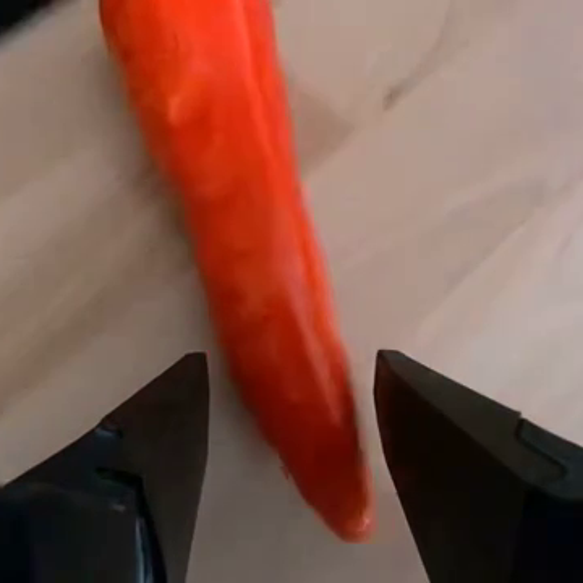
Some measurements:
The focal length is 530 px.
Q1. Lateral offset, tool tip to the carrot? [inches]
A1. left 0.8 inches

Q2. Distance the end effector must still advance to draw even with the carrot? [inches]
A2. approx. 1.1 inches

